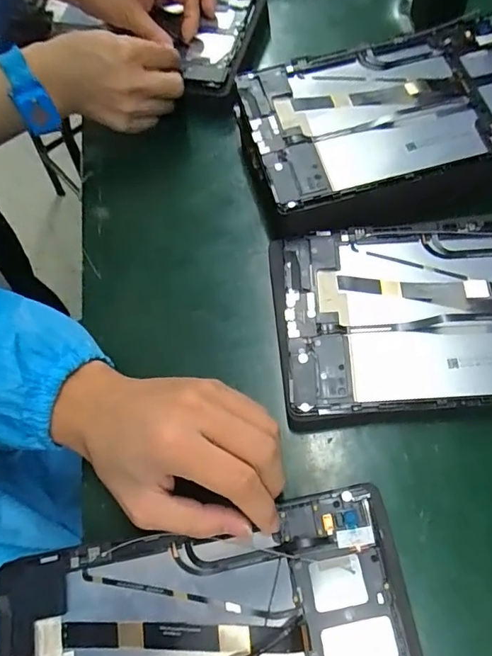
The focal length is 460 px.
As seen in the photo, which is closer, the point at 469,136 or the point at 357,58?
the point at 469,136

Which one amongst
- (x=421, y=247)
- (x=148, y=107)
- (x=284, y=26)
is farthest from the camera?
(x=284, y=26)

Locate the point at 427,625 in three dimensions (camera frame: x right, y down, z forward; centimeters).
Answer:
(11.8, 19.4, 27.5)

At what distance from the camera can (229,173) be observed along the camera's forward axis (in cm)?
44.5

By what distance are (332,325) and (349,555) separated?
0.521 ft

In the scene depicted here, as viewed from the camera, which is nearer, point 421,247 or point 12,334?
point 12,334

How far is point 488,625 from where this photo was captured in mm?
272

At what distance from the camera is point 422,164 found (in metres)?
0.360

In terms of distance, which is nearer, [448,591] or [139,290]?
[448,591]

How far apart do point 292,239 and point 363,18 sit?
32.9cm

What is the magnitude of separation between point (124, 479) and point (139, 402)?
4.7 cm

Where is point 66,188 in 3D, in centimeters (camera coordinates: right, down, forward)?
(-46.6, -36.0, 133.7)

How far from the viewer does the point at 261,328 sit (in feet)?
1.228

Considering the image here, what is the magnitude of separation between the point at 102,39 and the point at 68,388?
0.944 ft

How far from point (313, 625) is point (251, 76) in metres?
0.422

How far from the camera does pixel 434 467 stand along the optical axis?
1.027ft

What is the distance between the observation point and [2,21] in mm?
772

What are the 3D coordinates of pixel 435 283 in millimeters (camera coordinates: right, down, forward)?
(147, -34, 348)

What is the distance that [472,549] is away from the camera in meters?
0.290

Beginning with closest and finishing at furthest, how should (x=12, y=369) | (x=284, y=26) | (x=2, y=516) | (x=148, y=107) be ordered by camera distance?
(x=12, y=369) → (x=2, y=516) → (x=148, y=107) → (x=284, y=26)

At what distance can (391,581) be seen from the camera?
265 mm

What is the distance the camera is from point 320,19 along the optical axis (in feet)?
1.806

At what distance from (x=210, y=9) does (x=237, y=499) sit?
1.597ft
